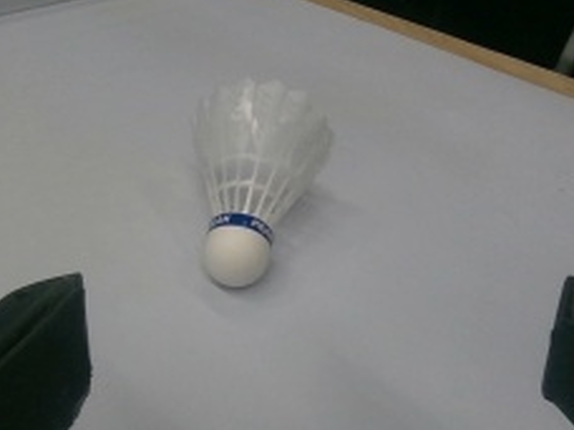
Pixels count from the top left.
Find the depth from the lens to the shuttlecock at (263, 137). roughly 219 mm
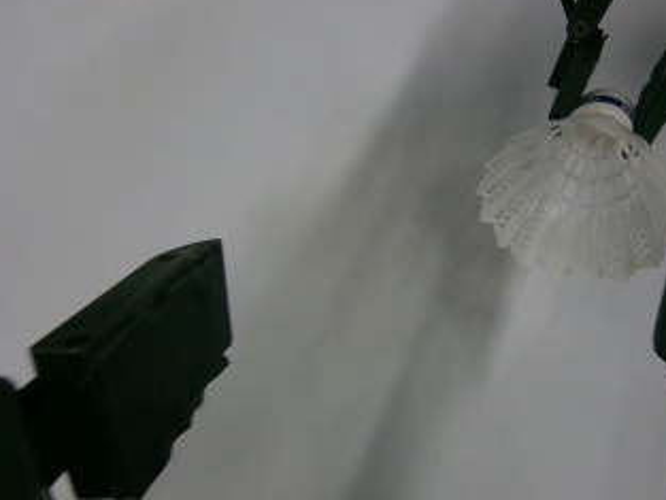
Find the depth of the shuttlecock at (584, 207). roughly 170 mm
